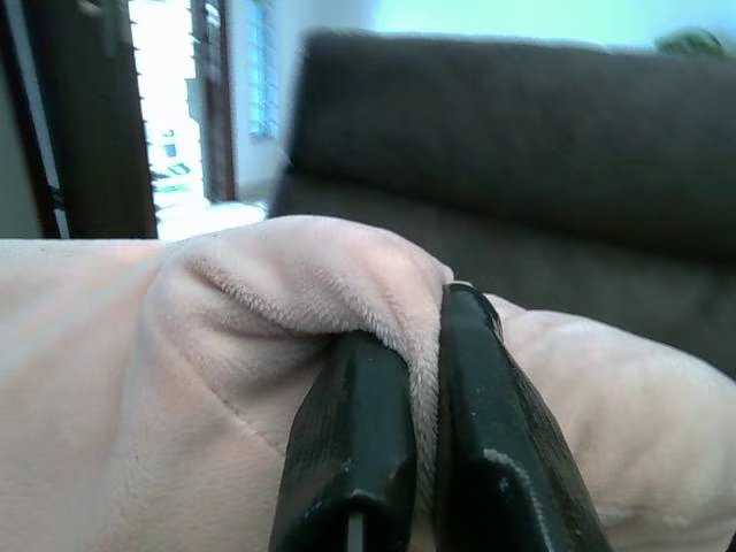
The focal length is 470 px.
Query: Camera distance of the point at 549,437?
[A] 1.4 centimeters [B] 6.1 centimeters [C] 2.9 centimeters
Result: [B]
Query: Compute the depth of the point at 130,46 in camera coordinates.
[A] 103.9 centimeters [B] 297.9 centimeters [C] 176.0 centimeters [D] 504.4 centimeters
Result: [A]
Query: Which sits further from the lens, the point at 45,306 or the cloth near 288,288?
[A] the cloth near 288,288 [B] the point at 45,306
Result: [B]
